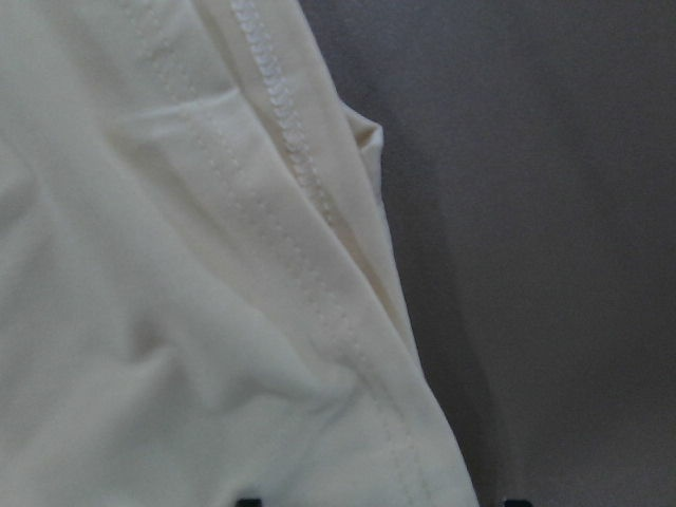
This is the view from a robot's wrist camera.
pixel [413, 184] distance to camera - 14.8cm
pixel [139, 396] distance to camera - 14.4cm
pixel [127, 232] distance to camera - 13.7cm
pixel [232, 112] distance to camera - 14.1cm
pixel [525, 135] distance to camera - 14.8cm
